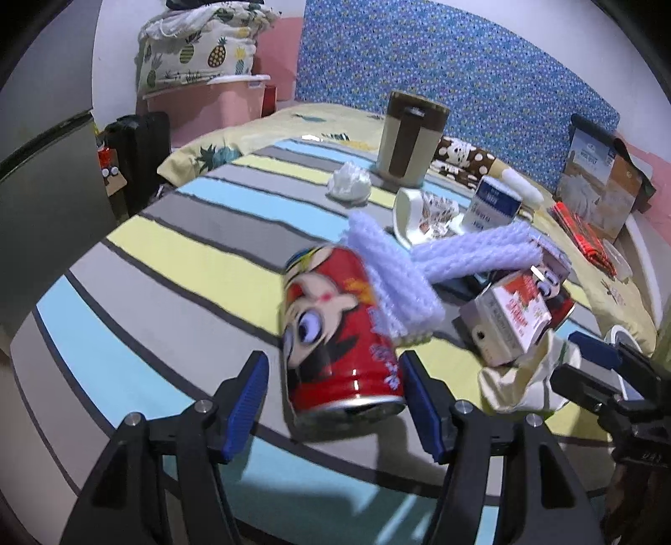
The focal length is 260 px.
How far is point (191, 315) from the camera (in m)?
0.14
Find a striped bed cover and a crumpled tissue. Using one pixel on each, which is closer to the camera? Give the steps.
Striped bed cover: pixel (168, 272), depth ≈ 16.5 cm
Crumpled tissue: pixel (348, 182), depth ≈ 25.2 cm
Compare the depths: 16.5 < 25.2
Answer: striped bed cover
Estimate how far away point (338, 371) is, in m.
0.09
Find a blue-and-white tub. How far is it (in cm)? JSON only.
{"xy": [495, 205], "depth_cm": 19.1}
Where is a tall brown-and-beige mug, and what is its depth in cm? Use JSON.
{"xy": [411, 138], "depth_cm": 25.8}
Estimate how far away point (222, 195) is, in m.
0.25
